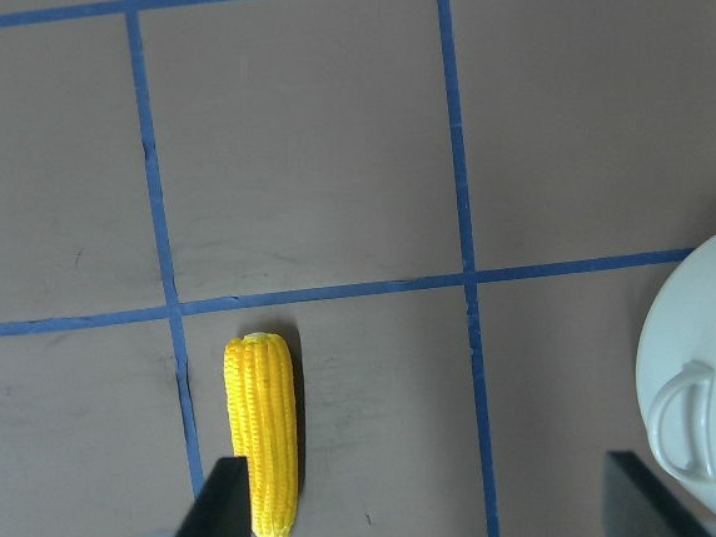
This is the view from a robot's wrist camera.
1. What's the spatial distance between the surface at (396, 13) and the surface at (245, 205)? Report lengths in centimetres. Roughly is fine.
Around 19 centimetres
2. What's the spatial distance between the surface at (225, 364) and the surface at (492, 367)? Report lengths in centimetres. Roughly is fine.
Around 21 centimetres
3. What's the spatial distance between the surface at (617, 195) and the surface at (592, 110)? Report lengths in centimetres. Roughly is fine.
Around 7 centimetres
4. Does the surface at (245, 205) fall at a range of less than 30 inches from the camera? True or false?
True
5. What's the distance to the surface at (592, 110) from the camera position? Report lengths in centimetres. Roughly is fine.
Around 44 centimetres
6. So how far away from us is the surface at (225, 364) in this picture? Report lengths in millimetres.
Around 438 millimetres
